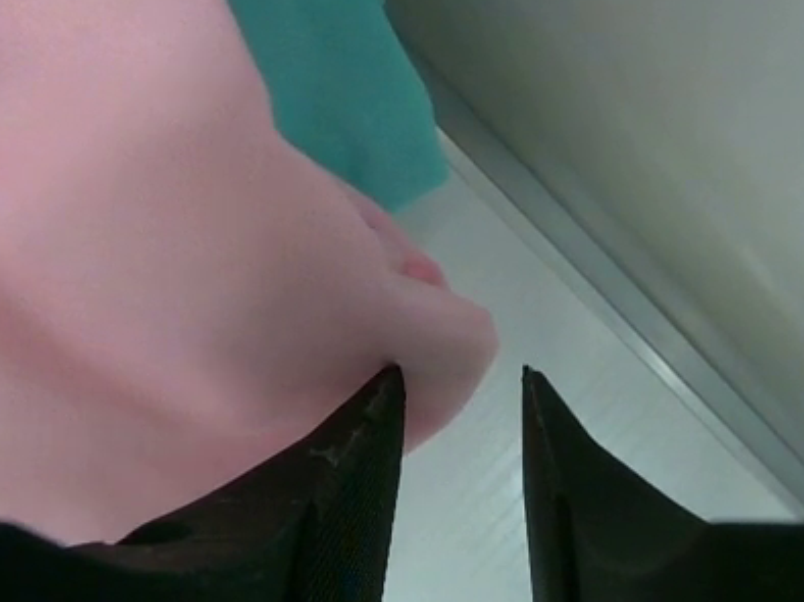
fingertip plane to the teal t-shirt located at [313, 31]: 6.3 centimeters.
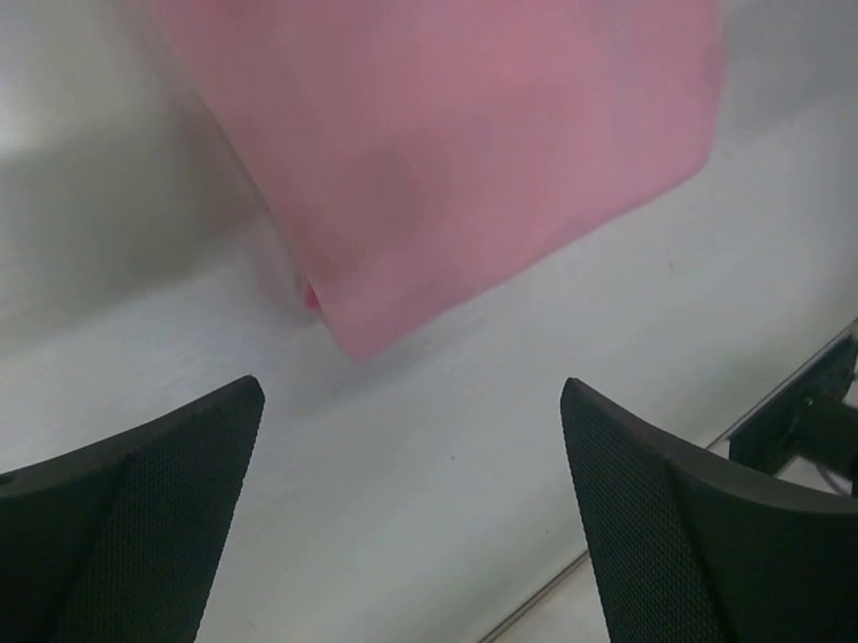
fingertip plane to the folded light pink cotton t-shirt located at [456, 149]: 10.8 centimeters.
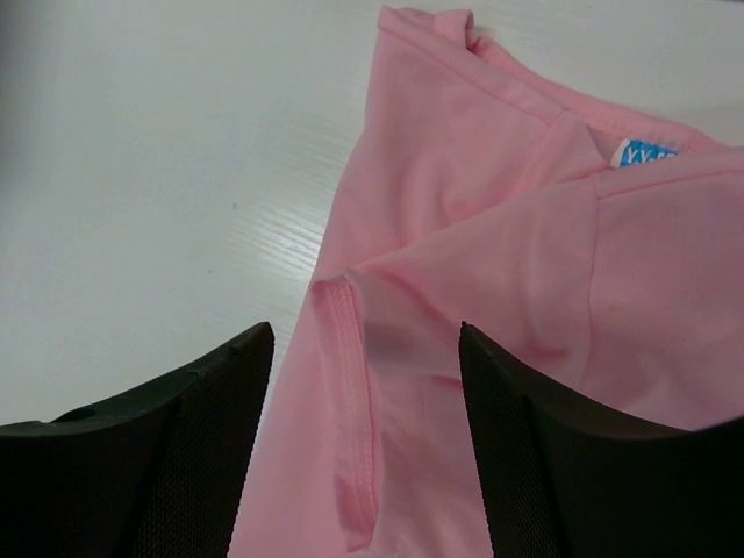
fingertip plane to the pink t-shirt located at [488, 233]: 5.2 centimeters.
